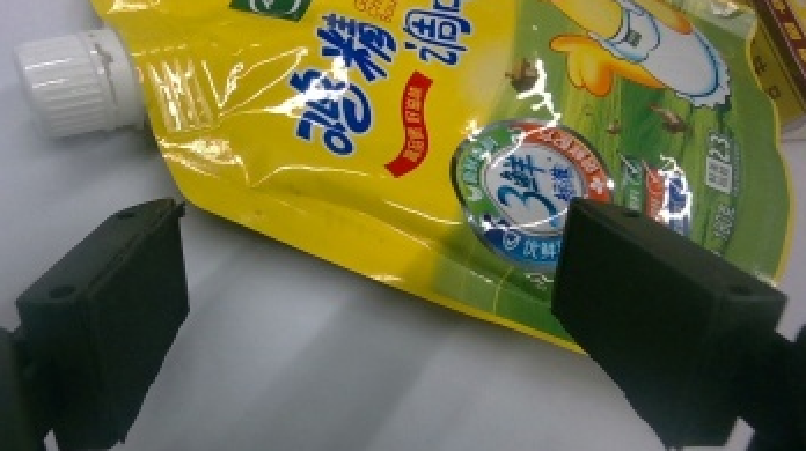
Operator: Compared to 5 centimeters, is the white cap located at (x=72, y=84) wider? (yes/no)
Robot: no
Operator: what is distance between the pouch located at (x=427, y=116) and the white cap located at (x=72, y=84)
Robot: ~8.3 centimeters
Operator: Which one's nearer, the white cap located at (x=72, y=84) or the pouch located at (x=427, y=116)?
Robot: Should be the white cap.
